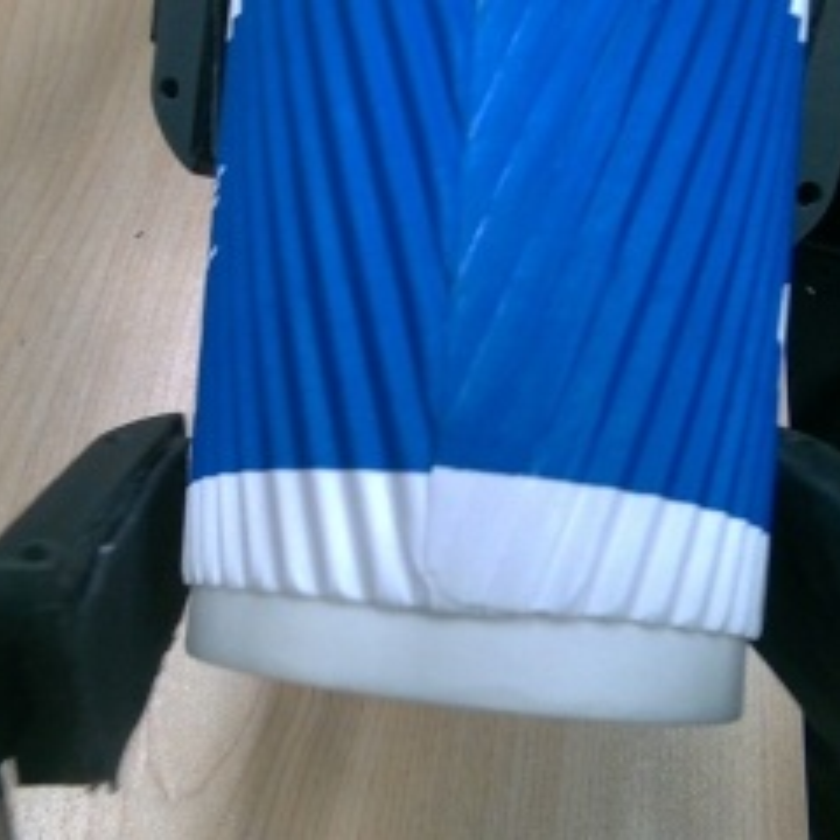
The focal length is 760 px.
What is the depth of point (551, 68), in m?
0.058
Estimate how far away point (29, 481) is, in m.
0.165
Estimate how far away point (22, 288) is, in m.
0.184
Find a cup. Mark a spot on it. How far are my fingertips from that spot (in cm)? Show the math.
Where the fingertips would meet: pixel (437, 463), depth ≈ 11.2 cm
Cup: pixel (488, 383), depth ≈ 5.9 cm
Forward = object depth - fingertip depth = 5.9 - 11.2 = -5.3 cm
Right of the fingertips ≈ -0.1 cm
Down from the fingertips ≈ -0.9 cm
Straight-line distance = √(forward² + right² + down²) = √((-5.3)² + (-0.1)² + (-0.9)²) = 5.4 cm
